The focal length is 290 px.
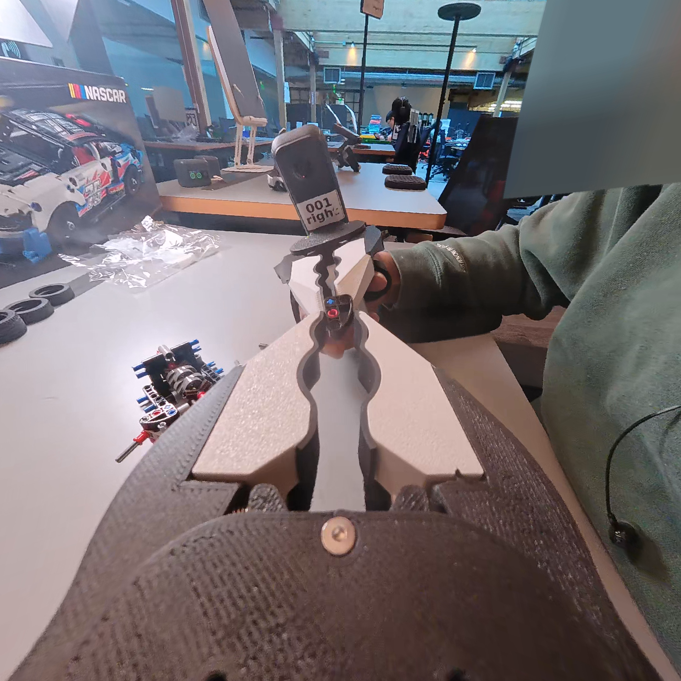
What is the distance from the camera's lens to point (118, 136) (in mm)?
507

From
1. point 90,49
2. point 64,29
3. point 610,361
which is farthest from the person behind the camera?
point 90,49

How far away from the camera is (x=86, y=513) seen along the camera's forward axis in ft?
0.59

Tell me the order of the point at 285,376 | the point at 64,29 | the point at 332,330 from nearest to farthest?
the point at 285,376, the point at 332,330, the point at 64,29

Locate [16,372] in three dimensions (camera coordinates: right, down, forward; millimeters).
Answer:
(-315, 31, 277)

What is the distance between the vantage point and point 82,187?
1.546 ft

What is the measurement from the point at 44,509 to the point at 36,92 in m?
0.56

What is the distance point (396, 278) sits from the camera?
1.081ft

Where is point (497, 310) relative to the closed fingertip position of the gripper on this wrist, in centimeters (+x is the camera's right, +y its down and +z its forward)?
(20.0, -2.4, 21.2)

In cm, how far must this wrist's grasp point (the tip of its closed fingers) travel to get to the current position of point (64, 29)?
68.6

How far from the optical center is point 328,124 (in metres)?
3.34

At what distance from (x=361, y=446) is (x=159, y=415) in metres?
0.20

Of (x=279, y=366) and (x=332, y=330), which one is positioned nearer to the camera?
(x=279, y=366)

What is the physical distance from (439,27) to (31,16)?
6.54m

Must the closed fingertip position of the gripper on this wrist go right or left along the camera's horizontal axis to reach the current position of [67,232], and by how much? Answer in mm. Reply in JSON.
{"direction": "left", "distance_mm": 446}

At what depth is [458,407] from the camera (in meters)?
0.08

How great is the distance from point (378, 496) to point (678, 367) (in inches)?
7.37

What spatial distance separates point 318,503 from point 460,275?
0.936 feet

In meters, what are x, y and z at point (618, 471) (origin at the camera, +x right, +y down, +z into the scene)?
(0.171, 0.081, 0.176)

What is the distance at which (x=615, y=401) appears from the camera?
0.615 feet

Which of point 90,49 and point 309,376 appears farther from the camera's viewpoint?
point 90,49

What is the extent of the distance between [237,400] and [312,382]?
0.03 m

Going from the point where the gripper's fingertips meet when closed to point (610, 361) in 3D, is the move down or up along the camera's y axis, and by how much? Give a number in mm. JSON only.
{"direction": "down", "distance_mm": 29}

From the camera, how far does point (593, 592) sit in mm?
47

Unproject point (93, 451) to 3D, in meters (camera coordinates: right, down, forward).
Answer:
(-0.185, 0.083, 0.215)

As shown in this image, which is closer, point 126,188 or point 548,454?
point 548,454

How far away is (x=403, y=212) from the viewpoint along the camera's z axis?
0.61 metres
